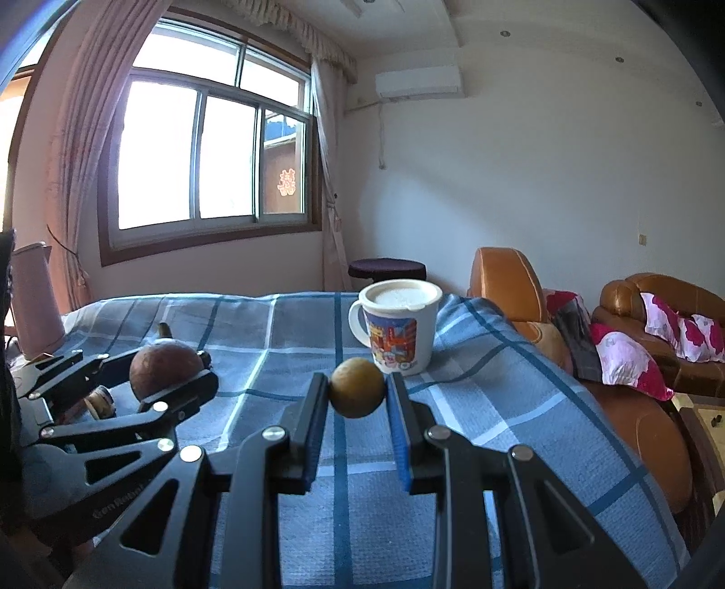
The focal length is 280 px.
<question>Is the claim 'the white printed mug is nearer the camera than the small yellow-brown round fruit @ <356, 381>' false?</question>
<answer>yes</answer>
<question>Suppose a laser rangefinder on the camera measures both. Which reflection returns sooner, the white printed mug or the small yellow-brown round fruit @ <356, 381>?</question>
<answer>the small yellow-brown round fruit</answer>
